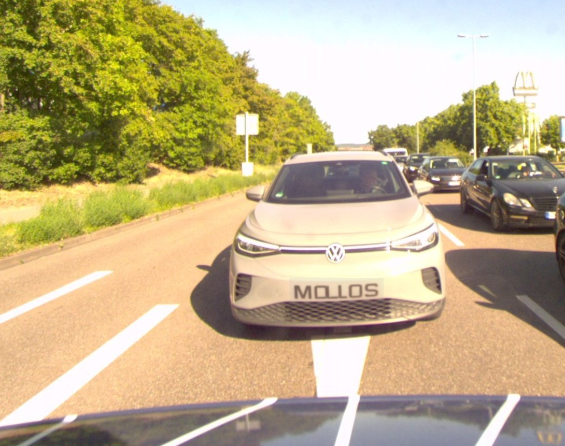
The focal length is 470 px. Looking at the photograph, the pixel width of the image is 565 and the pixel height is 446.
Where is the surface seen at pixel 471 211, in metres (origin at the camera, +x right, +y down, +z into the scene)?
(4.60, -0.25, 10.87)

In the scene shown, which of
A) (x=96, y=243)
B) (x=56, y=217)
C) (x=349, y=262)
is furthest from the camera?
(x=96, y=243)

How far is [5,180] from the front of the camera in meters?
15.8

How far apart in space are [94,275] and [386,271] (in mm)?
5657

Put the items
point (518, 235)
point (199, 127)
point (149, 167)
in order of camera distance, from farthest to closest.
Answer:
point (199, 127) > point (149, 167) > point (518, 235)

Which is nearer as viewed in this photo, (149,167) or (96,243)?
(96,243)

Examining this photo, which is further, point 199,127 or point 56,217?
point 199,127

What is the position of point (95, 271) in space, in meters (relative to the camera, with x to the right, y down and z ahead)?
(-2.85, 0.71, 8.18)

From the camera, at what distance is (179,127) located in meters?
29.1

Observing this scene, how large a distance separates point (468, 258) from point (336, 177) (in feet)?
10.8

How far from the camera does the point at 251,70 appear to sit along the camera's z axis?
44.0 meters

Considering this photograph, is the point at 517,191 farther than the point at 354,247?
Yes

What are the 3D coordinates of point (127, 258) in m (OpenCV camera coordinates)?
(-2.61, 0.57, 8.97)

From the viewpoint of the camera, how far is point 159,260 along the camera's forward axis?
883cm

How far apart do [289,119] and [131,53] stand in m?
58.8

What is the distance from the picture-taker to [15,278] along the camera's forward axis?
8.16m

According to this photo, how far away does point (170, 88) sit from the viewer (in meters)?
27.7

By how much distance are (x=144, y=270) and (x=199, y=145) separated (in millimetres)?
23828

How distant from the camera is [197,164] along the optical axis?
31.7 m

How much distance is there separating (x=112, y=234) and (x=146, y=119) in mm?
11808

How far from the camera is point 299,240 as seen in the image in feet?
13.2

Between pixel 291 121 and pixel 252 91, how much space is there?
29.4 meters

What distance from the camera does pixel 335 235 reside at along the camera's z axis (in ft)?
13.3
